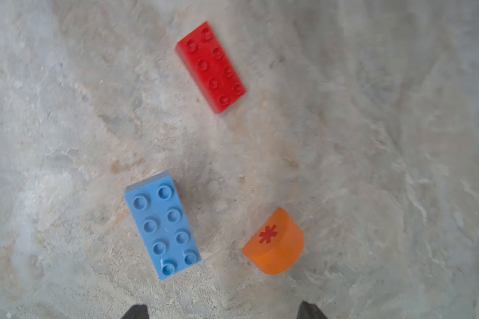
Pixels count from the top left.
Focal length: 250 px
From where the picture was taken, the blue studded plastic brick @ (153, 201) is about 16 cm away.
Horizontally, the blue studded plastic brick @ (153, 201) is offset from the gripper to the left.
